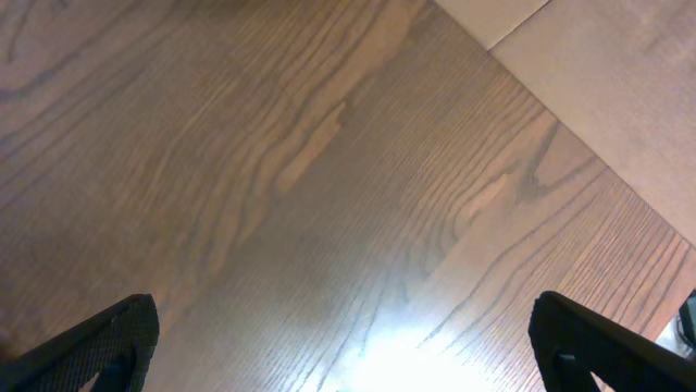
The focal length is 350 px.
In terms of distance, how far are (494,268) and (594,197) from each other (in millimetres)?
149

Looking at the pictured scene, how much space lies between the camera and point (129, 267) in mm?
360

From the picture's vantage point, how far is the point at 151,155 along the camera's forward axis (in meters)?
0.363

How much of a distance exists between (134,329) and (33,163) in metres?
0.383

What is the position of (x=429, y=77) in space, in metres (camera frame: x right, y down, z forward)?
(0.094, -0.130, 0.394)

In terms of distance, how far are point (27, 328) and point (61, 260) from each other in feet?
0.240

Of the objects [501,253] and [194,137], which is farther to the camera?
[501,253]

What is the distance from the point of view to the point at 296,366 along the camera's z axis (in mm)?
377

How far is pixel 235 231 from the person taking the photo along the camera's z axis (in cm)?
37.1

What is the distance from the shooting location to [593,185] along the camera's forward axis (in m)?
0.414

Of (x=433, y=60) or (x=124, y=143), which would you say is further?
(x=433, y=60)

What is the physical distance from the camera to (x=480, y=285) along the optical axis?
399 mm

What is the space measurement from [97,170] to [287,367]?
0.933 ft

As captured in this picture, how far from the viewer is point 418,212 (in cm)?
39.2

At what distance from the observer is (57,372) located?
0.058 metres

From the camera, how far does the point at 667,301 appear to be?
0.424m

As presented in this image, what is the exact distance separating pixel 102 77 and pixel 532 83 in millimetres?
460

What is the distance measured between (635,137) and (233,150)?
414mm

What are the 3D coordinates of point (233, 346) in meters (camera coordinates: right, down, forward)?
(-0.118, 0.161, 0.370)

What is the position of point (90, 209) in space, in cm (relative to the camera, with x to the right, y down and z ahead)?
(-25.9, 1.5, 35.6)
